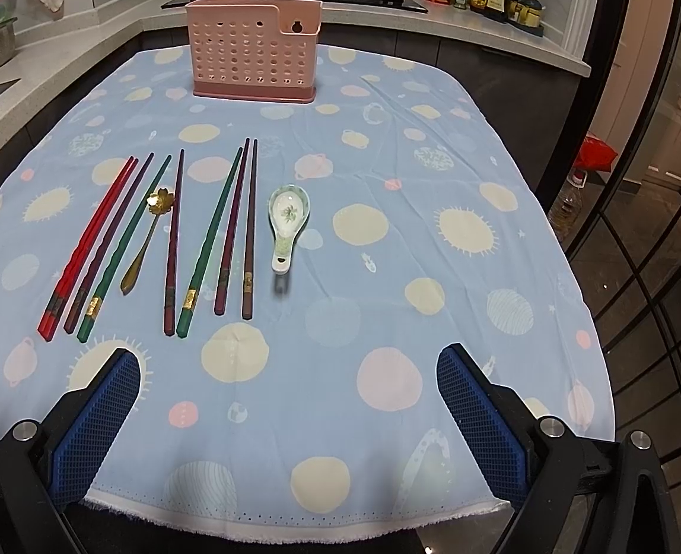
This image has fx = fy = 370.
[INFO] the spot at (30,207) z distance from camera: 30 centimeters
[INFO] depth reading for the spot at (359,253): 31 centimeters
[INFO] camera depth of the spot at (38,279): 25 centimeters
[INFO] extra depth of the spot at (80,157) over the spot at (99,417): 28 centimeters
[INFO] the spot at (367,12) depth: 73 centimeters
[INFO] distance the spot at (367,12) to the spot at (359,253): 75 centimeters
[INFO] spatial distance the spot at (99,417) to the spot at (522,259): 35 centimeters
